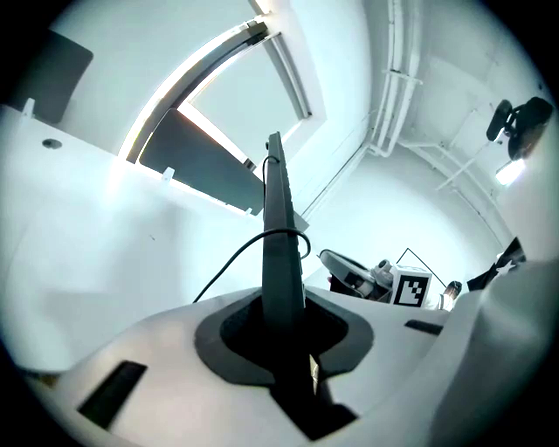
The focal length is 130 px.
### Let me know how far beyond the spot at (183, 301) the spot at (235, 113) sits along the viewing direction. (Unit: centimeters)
45.0 centimeters

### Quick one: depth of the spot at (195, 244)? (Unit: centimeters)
31.2 centimeters

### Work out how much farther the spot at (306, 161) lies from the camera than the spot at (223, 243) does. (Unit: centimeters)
68.4 centimeters

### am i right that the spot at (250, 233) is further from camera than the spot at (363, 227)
no

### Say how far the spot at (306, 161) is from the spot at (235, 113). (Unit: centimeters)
69.8 centimeters

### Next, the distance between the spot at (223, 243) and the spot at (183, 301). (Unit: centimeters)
25.4 centimeters

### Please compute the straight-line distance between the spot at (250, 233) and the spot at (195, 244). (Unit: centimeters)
37.0 centimeters

